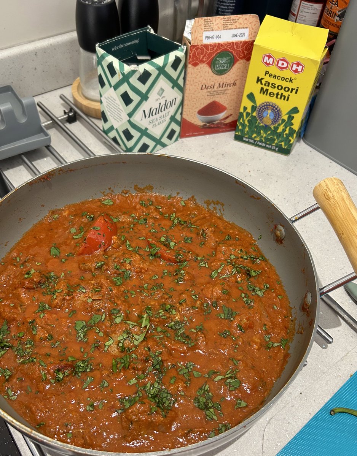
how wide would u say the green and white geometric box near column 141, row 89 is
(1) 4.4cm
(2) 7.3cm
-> 2
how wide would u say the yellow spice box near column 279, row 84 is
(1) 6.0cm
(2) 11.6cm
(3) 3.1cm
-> 1
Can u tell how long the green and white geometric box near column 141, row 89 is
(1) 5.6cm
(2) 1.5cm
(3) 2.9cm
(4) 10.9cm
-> 4
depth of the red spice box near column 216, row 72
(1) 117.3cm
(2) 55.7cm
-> 2
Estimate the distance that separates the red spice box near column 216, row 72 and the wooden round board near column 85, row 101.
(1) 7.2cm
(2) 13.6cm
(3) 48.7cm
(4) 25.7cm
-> 2
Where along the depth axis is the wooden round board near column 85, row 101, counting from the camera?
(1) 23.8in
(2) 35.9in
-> 1
